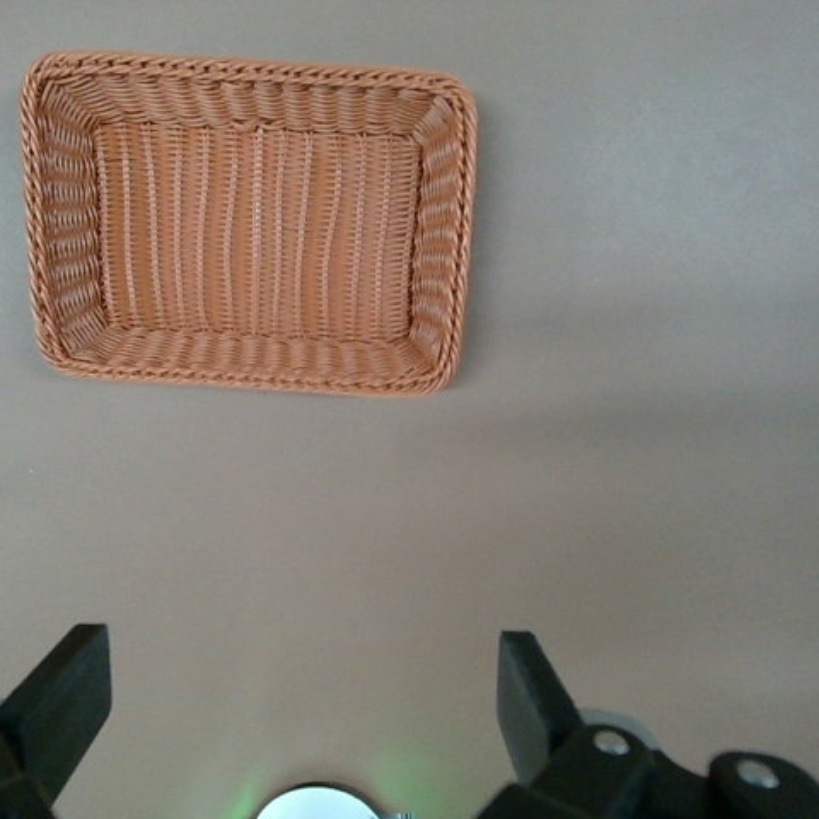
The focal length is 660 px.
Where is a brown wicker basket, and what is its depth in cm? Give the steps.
Pixel: (244, 222)
Edge pixels: (26, 212), (468, 236)
Size in pixels = sqrt((468 - 26)**2 + (236 - 212)**2) = 443 px
Actual size ~ 34.3 cm
Distance from the camera = focal length * actual size / size in pixels = 660 * 34.3 / 443 = 51.1 cm
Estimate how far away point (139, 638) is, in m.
0.66
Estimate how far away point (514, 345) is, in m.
0.59
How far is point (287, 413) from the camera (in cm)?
60.8
